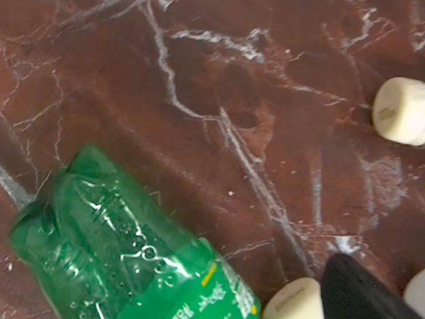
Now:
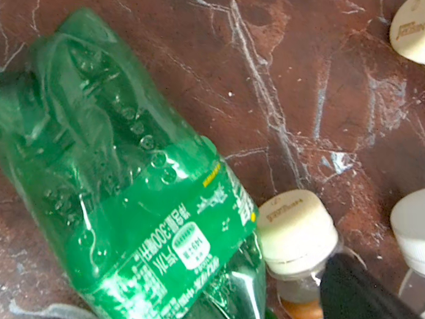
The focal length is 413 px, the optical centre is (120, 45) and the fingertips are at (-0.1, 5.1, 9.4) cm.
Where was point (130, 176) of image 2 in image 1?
[139, 283]
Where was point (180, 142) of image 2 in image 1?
[178, 248]
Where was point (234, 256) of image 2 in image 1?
out of view
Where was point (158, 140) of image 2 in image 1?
[158, 249]
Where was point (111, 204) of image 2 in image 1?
[126, 309]
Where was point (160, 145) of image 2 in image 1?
[160, 253]
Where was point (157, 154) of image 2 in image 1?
[159, 261]
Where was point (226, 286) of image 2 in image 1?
out of view
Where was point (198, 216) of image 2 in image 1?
[200, 313]
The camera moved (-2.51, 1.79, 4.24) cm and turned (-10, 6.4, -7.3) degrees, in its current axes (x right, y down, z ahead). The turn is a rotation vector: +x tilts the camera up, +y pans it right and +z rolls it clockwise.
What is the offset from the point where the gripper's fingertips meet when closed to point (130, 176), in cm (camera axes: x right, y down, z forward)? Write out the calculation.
Same point in image 1: (139, 283)
Lens distortion: small
Without the rotation = (139, 283) rotated by (10, -6.4, 7.3) degrees = (69, 194)
Parallax in x = 69 - 130 = -61 px
Pixels from centre = 69 - 120 = -51 px
Depth = (focal length * move right - pixels from centre * move ahead) / parallax = (413 * (-2.51) - (-51) * 4.24) / (-61) = (-1036.63 - (-216.24)) / (-61) = -820.39 / (-61) = 13.4 cm
Right of the camera ~ 0.3 cm
Down from the camera ~ 4.0 cm
From the fingertips = (right, down, depth) - fingertips = (0.3, 4.0, 13.4) - (-0.1, 5.1, 9.4) = (0.4, -1.1, 4.0) cm
If I closed now, would that point be between the fingertips? no
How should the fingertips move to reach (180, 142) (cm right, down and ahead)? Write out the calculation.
Same point in image 1: (178, 248)
Lens distortion: small
Without the rotation = (178, 248) rotated by (10, -6.4, 7.3) degrees = (109, 166)
Parallax in x = 109 - 180 = -71 px
Pixels from centre = 109 - 120 = -11 px
Depth = (focal length * move right - pixels from centre * move ahead) / parallax = (413 * (-2.51) - (-11) * 4.24) / (-71) = (-1036.63 - (-46.64)) / (-71) = -989.99 / (-71) = 13.9 cm
Right of the camera ~ 2.0 cm
Down from the camera ~ 3.1 cm
From the fingertips = (right, down, depth) - fingertips = (2.0, 3.1, 13.9) - (-0.1, 5.1, 9.4) = (2.1, -2.0, 4.5) cm
If I closed now, would that point be between the fingertips? no
